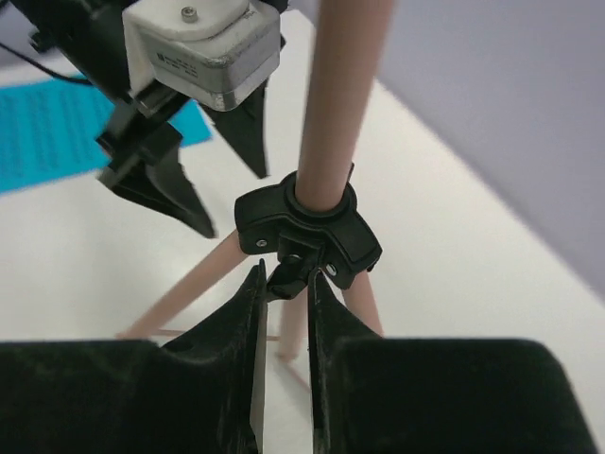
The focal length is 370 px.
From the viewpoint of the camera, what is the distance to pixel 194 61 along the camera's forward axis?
13.4 centimetres

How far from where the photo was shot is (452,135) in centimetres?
55.3

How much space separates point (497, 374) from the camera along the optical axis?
1.26 inches

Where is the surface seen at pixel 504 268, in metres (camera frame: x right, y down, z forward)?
(0.251, 0.049, 0.465)

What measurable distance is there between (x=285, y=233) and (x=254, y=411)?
73mm

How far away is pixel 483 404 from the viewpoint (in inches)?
1.20

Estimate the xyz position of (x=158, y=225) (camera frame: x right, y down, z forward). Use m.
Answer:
(-0.174, -0.004, 0.438)

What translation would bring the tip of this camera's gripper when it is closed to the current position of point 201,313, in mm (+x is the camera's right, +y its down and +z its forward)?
(-102, 69, 238)

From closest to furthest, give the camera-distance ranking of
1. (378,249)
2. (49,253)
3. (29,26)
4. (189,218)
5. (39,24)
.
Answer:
(378,249), (39,24), (189,218), (49,253), (29,26)

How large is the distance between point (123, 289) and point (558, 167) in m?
0.512

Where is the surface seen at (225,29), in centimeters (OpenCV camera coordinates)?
(-2.8, -7.0, 12.9)

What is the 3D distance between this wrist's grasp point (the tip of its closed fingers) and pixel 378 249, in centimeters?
3.8

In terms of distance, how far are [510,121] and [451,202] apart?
12.5cm

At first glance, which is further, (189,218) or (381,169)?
(381,169)

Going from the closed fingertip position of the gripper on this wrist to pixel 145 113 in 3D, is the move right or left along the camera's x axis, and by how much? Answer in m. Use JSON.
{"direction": "left", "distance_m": 0.076}

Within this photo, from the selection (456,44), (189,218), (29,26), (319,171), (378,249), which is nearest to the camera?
(319,171)

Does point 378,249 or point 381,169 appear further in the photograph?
point 381,169

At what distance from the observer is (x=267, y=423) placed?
33.7 centimetres

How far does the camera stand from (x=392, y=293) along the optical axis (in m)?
0.426

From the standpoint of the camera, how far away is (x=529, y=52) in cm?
41.4

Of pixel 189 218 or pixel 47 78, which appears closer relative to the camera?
pixel 189 218

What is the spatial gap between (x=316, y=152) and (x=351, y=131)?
0.014 m

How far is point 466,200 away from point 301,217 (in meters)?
0.440

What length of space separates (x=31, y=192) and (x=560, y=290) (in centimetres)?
65.8

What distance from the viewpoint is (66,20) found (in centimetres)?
18.0

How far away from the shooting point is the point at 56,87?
21.34 inches

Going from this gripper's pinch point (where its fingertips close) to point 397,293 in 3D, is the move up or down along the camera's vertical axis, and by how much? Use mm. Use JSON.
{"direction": "down", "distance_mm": 55}
